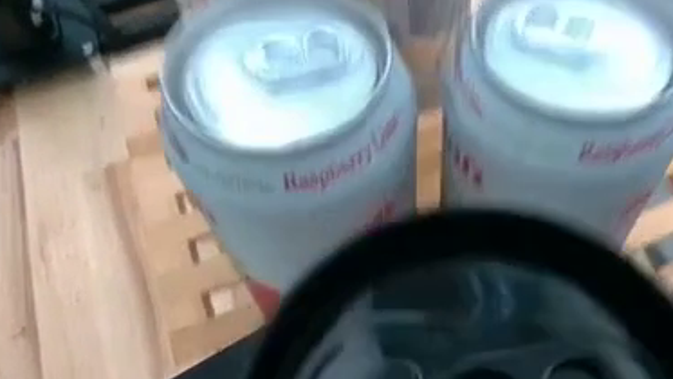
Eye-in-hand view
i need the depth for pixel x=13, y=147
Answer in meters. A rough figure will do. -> 0.55 meters
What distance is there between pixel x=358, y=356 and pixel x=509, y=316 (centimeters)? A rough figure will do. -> 2 centimeters
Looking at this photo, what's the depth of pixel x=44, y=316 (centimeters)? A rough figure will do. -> 45 centimeters
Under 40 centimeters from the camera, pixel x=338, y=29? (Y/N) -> Y
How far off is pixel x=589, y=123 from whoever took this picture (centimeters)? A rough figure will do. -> 13 centimeters
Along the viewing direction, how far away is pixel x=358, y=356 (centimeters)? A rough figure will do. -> 8 centimeters
